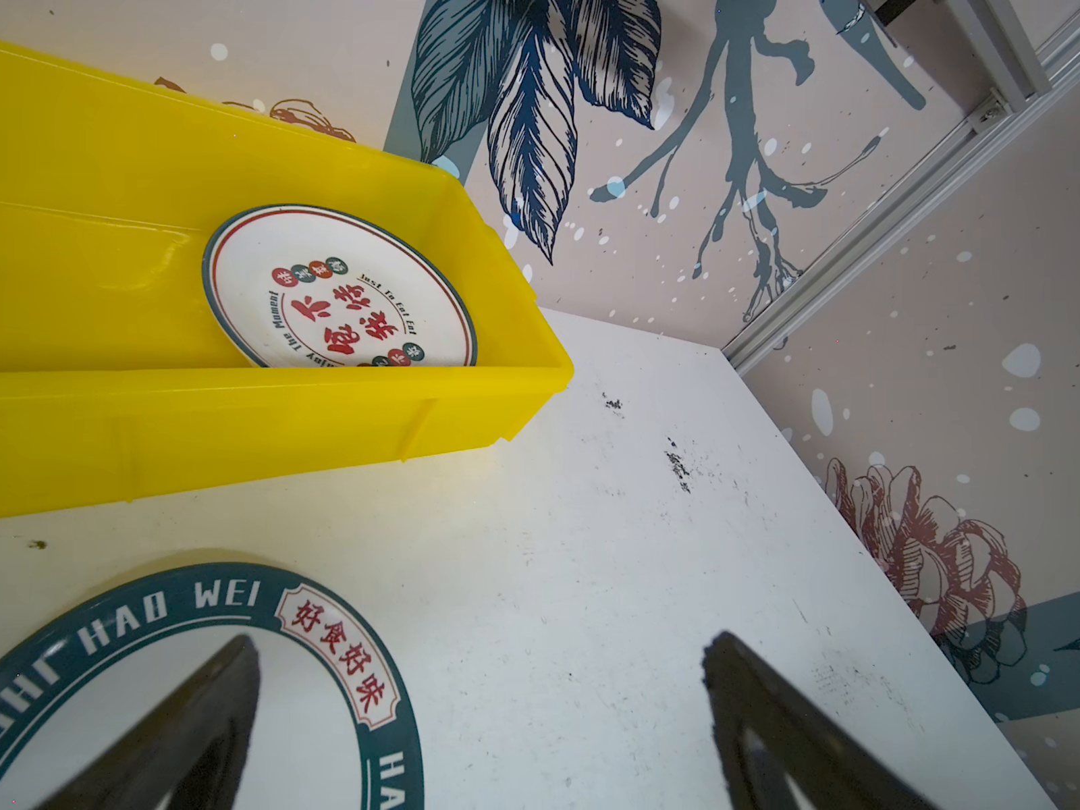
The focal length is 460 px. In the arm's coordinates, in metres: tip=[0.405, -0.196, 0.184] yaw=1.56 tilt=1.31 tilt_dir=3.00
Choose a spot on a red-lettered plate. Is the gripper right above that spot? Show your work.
Red-lettered plate: at (339, 287)
Where the gripper would land: (303, 792)
Error right in the image ≈ -0.056 m, after correcting for the viewing angle (in raw pixels, the point is right of the landing spot)
Error up in the image ≈ 0.285 m
Image right, in the arm's axes = (cos(yaw), sin(yaw)) = (cos(1.56), sin(1.56)) = (0.011, 1.000)
Image up, in the arm's axes = (-sin(yaw), cos(yaw)) = (-1.000, 0.011)
Move = error right * image right + error up * image up = -0.056 * (0.011, 1.000) + 0.285 * (-1.000, 0.011) = (-0.286, -0.053) m
Target = tip + move = (0.405, -0.196) + (-0.286, -0.053) = (0.119, -0.249) m
Length of the move = sqrt((-0.286)^2 + (-0.053)^2) = 0.291 m
Lined up (within 0.02 m)? 0.291 >= 0.02, so no
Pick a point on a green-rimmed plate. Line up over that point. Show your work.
Green-rimmed plate: at (318, 730)
Where the gripper would land: (303, 792)
Error right in the image ≈ 0.001 m
Error up in the image ≈ 0.021 m
Image right, in the arm's axes = (cos(yaw), sin(yaw)) = (cos(1.56), sin(1.56)) = (0.011, 1.000)
Image up, in the arm's axes = (-sin(yaw), cos(yaw)) = (-1.000, 0.011)
Move = error right * image right + error up * image up = 0.001 * (0.011, 1.000) + 0.021 * (-1.000, 0.011) = (-0.021, 0.001) m
Target = tip + move = (0.405, -0.196) + (-0.021, 0.001) = (0.384, -0.195) m
Length of the move = sqrt((-0.021)^2 + 0.001^2) = 0.021 m
Already lined up (within 0.02 m)? 0.021 >= 0.02, so no
